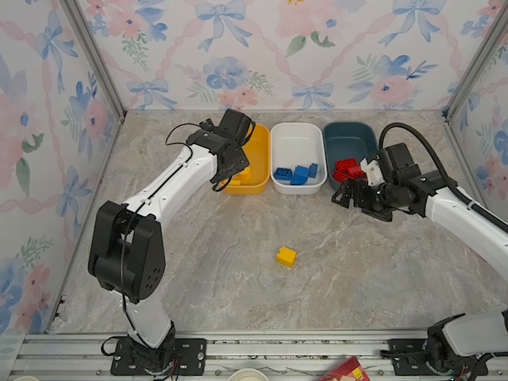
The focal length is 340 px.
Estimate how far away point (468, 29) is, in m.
1.023
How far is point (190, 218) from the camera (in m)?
0.970
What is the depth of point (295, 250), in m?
0.896
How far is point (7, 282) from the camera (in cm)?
72.1
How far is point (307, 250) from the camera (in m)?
0.914
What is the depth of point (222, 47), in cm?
106.2
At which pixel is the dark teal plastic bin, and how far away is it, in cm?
(343, 140), 114.6 cm
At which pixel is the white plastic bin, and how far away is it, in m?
(293, 144), 1.131 m
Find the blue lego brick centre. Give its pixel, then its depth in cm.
(300, 177), 102.9 cm
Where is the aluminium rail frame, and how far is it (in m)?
(99, 369), 0.739 m
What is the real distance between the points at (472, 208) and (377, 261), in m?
0.406
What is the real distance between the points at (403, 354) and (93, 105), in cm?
108.5
